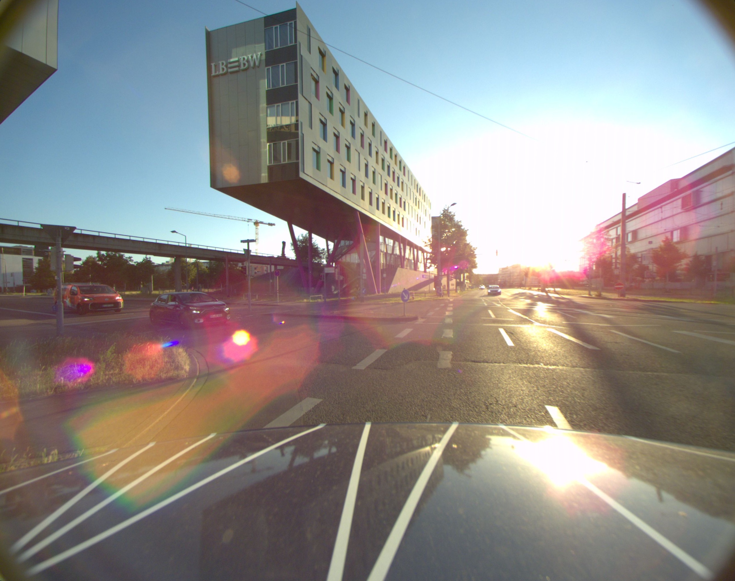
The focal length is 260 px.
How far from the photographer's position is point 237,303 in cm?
2673

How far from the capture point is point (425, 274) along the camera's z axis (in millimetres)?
72420

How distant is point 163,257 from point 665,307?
4851cm

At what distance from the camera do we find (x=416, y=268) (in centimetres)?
6519

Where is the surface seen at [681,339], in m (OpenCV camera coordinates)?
(8.34, 1.22, 6.88)

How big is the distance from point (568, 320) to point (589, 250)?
1892 centimetres

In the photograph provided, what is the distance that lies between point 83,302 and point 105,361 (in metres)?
14.5

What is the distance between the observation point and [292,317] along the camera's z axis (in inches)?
527

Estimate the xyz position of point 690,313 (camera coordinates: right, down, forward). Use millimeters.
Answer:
(14439, 903, 11575)

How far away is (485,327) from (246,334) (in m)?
8.91

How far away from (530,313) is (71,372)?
1627 cm

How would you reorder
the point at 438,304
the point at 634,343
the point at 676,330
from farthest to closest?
1. the point at 438,304
2. the point at 676,330
3. the point at 634,343

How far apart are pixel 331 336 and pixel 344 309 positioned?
10034mm

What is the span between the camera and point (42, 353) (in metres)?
6.79

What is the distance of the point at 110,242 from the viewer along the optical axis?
28420 millimetres

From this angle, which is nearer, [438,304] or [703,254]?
[438,304]

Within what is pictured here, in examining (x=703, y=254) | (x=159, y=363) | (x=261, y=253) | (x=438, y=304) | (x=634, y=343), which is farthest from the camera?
(x=703, y=254)

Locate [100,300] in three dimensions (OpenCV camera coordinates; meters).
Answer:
(-16.57, 0.45, 15.95)

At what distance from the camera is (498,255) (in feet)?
102

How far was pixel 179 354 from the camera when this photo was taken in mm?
6478

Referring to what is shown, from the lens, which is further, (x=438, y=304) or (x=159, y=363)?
(x=438, y=304)

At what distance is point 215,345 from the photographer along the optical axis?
786 centimetres

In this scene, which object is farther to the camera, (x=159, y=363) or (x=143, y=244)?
(x=143, y=244)
